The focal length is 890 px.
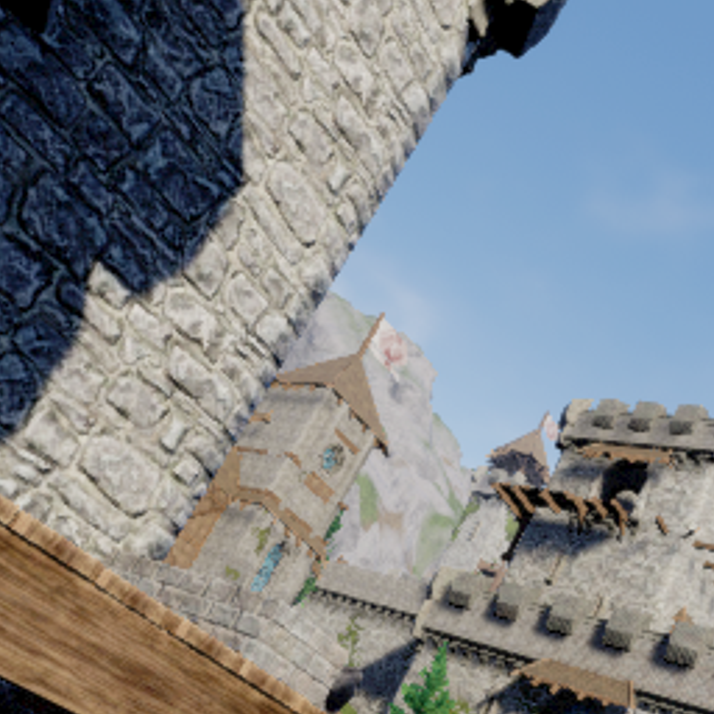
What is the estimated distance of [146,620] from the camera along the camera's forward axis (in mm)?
2614

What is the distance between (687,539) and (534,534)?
916 cm

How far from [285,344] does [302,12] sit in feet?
11.4

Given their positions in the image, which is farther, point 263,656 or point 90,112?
point 90,112

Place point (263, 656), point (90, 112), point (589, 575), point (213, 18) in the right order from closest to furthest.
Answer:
point (263, 656)
point (90, 112)
point (213, 18)
point (589, 575)

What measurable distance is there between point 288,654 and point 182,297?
3.96m

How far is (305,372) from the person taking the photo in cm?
6189

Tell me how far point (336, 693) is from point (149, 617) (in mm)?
52735

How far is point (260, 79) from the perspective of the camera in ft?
33.0

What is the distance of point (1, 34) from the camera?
320 inches

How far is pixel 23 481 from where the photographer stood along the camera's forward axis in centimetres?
809

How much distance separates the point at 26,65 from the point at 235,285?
273 cm

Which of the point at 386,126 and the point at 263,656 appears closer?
the point at 263,656

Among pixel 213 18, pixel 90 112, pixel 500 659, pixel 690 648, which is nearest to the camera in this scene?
pixel 90 112

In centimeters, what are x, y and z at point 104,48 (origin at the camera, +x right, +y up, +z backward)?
(-224, 262, -879)

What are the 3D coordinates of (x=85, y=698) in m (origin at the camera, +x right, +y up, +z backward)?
(-0.79, -1.00, -2.46)

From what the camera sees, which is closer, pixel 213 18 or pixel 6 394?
pixel 6 394

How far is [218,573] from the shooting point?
171 feet

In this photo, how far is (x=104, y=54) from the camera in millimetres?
8785

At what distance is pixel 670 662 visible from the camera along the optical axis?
118ft

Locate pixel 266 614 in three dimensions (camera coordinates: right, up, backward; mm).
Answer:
(-720, -2088, -6883)

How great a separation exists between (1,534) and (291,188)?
8.34m

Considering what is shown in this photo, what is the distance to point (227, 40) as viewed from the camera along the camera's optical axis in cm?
976
